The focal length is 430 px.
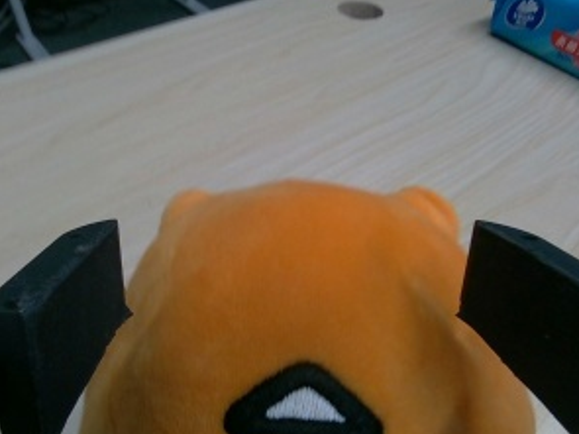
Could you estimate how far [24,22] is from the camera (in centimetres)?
158.0

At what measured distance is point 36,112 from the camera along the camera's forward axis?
0.299 meters

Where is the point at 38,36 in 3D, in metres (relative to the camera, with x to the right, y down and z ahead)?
(-1.062, -0.764, 1.703)

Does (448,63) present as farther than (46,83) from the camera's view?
Yes

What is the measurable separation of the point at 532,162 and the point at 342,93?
14.5cm

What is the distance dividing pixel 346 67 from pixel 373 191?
0.501ft

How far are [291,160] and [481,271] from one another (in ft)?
0.652

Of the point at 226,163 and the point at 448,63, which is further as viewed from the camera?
the point at 448,63

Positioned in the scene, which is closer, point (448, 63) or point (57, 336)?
point (57, 336)

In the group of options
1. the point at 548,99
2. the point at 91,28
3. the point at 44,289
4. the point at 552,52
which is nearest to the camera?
the point at 44,289

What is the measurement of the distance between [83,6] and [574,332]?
2332 millimetres

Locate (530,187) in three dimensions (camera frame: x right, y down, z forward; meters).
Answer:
(0.156, -0.019, 0.288)

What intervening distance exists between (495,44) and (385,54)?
0.116 metres

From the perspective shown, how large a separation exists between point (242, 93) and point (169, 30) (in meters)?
0.129

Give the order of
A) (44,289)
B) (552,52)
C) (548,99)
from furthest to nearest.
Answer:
1. (552,52)
2. (548,99)
3. (44,289)

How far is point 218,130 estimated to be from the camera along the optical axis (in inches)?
11.86

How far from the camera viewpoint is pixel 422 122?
12.90 inches

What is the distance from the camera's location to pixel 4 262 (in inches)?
8.39

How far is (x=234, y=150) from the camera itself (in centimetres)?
28.9

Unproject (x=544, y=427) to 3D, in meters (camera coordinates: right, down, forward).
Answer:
(0.106, 0.088, 0.187)

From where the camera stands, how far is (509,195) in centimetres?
28.1

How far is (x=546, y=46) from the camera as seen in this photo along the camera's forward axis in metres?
0.393

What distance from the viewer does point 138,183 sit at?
0.853 ft
